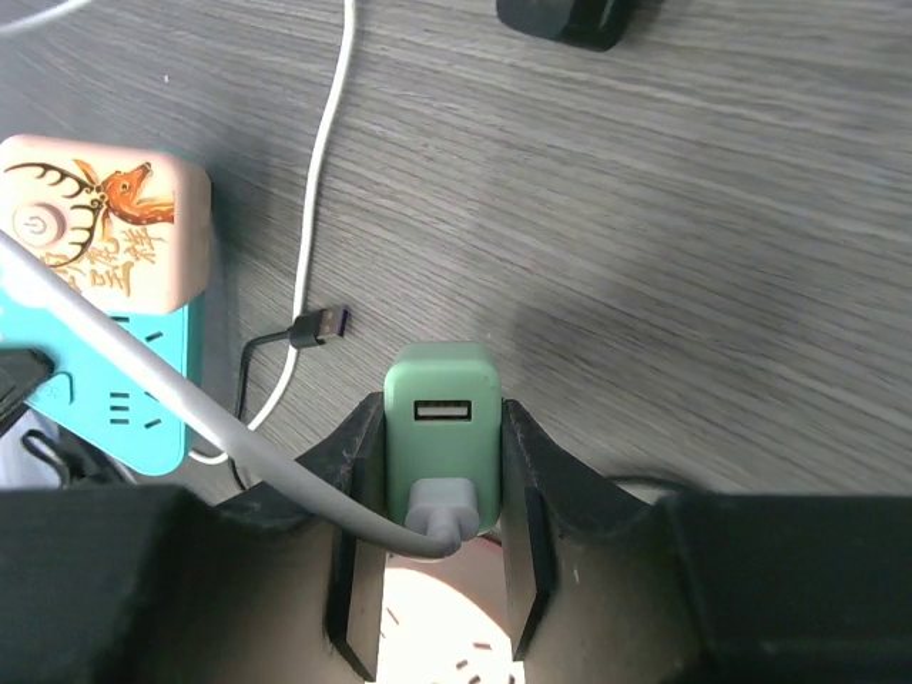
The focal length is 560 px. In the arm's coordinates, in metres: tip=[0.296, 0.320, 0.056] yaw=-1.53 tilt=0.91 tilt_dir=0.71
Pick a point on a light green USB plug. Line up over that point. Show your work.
Light green USB plug: pixel (442, 388)
Where the gripper would land: (521, 380)
Offset right in the picture ≈ 0.016 m, ignoring height (the point only appears left of the landing spot because of the viewpoint)
Offset up in the picture ≈ 0.014 m
Picture right, in the arm's axes = (cos(yaw), sin(yaw)) = (cos(-1.53), sin(-1.53)) = (0.041, -0.999)
Picture up, in the arm's axes = (-sin(yaw), cos(yaw)) = (0.999, 0.041)
Move = offset right · picture right + offset up · picture up = 0.016 · (0.041, -0.999) + 0.014 · (0.999, 0.041) = (0.015, -0.015) m
Target = tip + move = (0.296, 0.320) + (0.015, -0.015) = (0.311, 0.305) m
Distance to move = √(0.015² + (-0.015)²) = 0.021 m
Lined up to begin with (within 0.02 m)? 0.021 ≥ 0.02, so no
